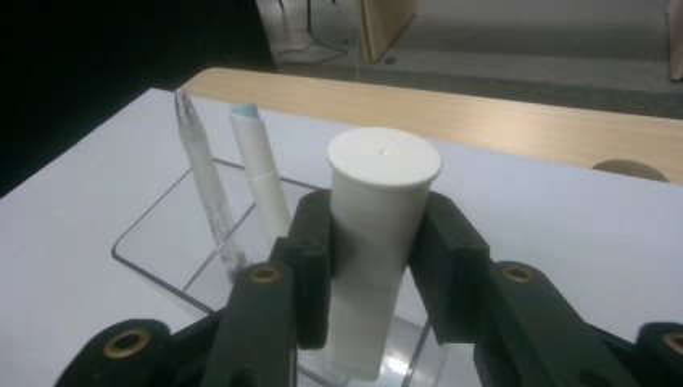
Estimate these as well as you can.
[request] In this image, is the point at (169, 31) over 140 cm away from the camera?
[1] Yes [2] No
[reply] 2
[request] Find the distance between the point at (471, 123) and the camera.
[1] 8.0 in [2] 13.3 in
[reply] 2
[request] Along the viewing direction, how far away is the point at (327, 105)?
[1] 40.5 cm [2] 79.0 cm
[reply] 1
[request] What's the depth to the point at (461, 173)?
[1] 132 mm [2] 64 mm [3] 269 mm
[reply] 3
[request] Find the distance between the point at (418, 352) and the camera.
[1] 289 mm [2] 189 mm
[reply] 2
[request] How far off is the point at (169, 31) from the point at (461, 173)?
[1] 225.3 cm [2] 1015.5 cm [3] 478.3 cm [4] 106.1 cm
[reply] 4
